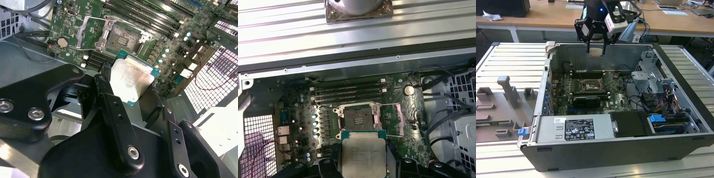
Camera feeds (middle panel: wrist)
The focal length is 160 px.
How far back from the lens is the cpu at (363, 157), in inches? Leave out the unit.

6.1

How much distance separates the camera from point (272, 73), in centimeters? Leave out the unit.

19.0

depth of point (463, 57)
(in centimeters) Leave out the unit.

26.7

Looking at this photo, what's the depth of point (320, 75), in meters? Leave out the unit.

0.300

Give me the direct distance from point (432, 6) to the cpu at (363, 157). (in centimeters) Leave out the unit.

38.6

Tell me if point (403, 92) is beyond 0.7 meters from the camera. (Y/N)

N

